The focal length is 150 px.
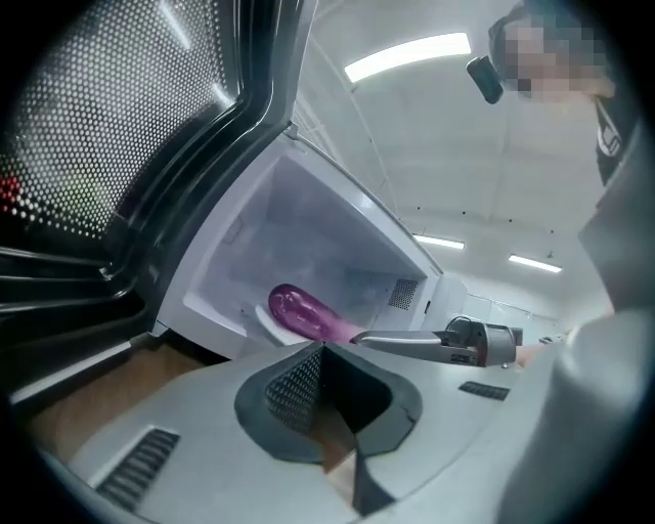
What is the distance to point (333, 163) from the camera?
161mm

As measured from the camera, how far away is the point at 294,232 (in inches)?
15.47

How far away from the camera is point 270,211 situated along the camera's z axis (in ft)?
1.016

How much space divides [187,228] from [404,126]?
3.147 metres

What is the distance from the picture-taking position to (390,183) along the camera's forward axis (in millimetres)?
3139

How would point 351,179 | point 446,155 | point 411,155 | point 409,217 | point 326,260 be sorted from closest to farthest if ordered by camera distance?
1. point 351,179
2. point 326,260
3. point 446,155
4. point 411,155
5. point 409,217

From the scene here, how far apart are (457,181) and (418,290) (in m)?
3.394

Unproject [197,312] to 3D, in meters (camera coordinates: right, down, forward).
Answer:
(-0.117, 0.045, 0.110)

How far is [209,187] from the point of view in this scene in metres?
0.090

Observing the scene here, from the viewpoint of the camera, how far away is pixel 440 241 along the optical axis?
2.716m

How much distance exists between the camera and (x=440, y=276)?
25.0 cm

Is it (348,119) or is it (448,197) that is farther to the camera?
(448,197)

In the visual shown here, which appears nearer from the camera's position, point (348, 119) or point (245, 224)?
point (245, 224)

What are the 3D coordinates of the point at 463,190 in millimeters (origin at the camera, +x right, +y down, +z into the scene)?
(2632, -1387, 2274)

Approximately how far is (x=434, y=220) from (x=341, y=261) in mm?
4002

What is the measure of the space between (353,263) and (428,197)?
356.1 centimetres

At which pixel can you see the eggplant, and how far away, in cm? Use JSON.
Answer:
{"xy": [302, 311], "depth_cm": 17.1}

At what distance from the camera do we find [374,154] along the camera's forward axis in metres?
2.394
